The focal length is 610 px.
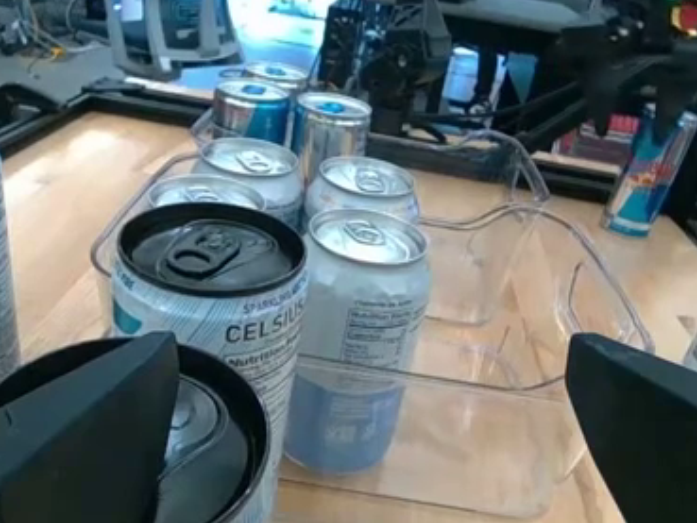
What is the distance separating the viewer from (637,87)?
0.61m

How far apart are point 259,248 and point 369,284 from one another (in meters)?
0.08

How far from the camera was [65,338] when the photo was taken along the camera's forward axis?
15.00 inches

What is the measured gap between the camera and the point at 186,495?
106 millimetres

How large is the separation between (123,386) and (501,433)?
330mm

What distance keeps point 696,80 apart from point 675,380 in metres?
0.59

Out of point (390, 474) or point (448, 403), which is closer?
point (390, 474)

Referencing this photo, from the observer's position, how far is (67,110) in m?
0.71

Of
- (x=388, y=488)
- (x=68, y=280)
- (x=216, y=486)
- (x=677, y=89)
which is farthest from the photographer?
(x=677, y=89)

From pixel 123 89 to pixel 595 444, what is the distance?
2.707 feet

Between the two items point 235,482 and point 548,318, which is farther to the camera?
point 548,318

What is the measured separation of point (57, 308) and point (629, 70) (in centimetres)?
54.5

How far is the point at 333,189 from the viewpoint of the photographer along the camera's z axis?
0.33m

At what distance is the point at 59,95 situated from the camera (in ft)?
2.43

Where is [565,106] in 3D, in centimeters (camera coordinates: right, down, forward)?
(27.0, -19.3, 76.9)

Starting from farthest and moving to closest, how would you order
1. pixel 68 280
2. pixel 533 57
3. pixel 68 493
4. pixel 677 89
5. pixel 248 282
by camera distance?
pixel 533 57
pixel 677 89
pixel 68 280
pixel 248 282
pixel 68 493

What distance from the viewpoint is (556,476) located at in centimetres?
34.8

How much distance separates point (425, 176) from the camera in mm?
747

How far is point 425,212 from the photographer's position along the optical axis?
25.81 inches

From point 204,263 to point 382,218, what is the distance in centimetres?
13.8

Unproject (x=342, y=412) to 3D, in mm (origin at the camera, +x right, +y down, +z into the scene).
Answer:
(-3, 72, 292)

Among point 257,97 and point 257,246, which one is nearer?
point 257,246

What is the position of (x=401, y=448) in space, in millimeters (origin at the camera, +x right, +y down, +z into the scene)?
(30, 106, 350)
